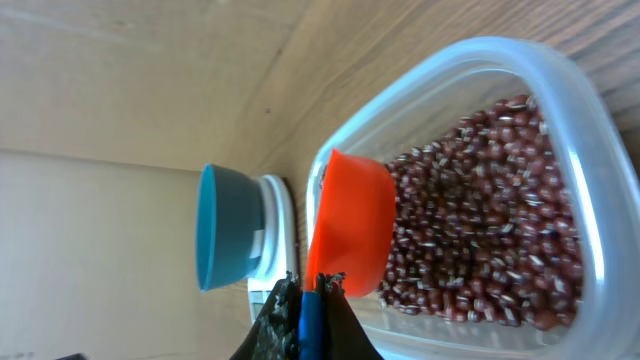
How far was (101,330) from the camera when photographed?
38.70 inches

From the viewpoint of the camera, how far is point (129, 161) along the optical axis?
104.2 centimetres

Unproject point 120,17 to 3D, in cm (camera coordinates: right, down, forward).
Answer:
(-27.6, -22.6, 45.2)

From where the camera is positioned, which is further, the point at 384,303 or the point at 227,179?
the point at 227,179

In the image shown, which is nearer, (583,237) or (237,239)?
(583,237)

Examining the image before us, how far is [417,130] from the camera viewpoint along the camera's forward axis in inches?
6.57

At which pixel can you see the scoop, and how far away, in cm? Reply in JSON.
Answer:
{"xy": [350, 220], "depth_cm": 12.3}

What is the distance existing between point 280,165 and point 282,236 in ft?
0.41

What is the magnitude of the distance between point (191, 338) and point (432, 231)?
116.1cm

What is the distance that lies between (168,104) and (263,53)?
0.920 feet

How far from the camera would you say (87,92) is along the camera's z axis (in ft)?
2.10

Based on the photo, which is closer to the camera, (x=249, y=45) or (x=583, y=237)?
(x=583, y=237)

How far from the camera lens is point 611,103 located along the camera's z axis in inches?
5.24

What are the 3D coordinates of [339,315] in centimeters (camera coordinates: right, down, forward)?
(0.5, 3.0, 7.0)

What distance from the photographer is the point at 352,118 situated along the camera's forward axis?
17.4 cm

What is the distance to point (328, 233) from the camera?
12.0 centimetres

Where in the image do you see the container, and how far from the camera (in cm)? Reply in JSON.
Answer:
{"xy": [560, 71], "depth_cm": 8.7}

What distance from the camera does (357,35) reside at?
1.042 feet

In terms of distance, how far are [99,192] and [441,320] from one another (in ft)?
3.79
